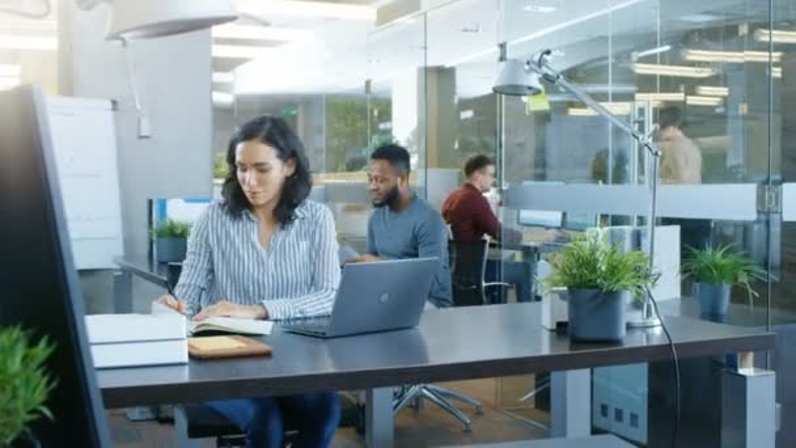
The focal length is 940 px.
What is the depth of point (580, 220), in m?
4.418
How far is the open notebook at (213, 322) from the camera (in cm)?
207.7
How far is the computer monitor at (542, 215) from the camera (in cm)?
481.2
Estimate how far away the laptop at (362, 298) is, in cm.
206.8
